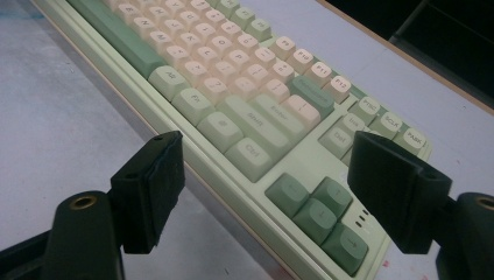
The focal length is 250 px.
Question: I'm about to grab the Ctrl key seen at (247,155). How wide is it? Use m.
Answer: roughly 0.022 m

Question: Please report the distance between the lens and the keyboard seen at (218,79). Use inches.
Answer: About 6.6 in.

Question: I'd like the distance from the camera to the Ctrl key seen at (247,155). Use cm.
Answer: Estimated at 13.7 cm.

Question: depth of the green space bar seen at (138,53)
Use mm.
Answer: The camera is 162 mm from the green space bar seen at (138,53).

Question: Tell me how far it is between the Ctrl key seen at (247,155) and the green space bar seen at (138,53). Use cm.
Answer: Straight line: 9.8 cm.

